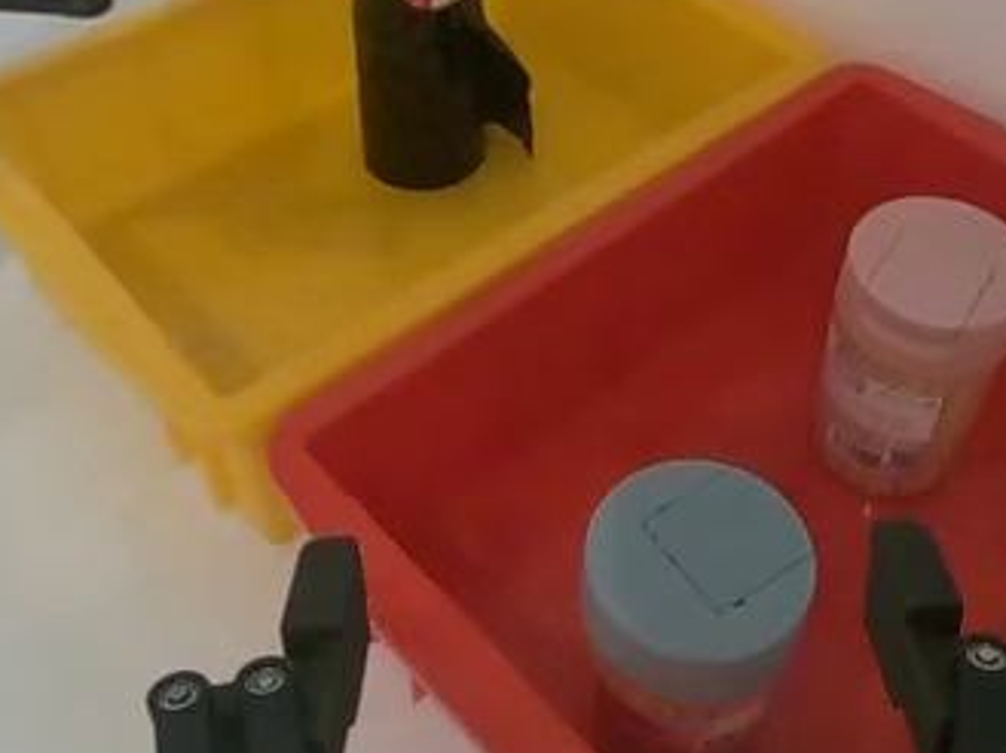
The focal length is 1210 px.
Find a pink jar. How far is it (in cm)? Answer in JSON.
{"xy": [934, 298], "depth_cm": 30.9}
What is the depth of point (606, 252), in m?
0.342
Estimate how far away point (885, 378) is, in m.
0.324
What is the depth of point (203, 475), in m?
0.351
